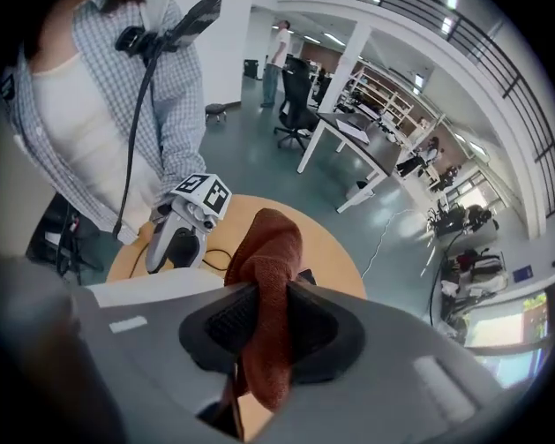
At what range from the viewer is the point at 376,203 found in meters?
1.833

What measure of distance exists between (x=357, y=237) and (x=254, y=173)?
4.905 feet

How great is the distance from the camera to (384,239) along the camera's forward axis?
1.593 metres

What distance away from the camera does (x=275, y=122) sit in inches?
84.53

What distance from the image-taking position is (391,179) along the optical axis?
229.1 cm

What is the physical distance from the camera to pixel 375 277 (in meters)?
1.355

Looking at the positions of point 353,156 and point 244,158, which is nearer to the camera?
point 244,158

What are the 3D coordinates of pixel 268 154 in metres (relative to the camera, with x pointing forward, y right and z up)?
(1.724, -0.122, 0.932)

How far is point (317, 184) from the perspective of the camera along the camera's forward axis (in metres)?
1.672

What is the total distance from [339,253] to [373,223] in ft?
5.313

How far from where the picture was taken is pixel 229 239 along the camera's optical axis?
422mm

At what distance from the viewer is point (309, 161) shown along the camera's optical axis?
1824 mm

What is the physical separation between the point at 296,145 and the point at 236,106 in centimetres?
172.6

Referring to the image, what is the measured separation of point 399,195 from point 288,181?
2451 mm

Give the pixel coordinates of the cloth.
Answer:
(272,260)

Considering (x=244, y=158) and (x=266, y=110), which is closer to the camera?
(x=244, y=158)

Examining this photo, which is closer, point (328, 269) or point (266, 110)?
point (328, 269)

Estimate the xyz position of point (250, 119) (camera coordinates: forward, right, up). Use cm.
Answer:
(204.9, -50.0, 188.0)
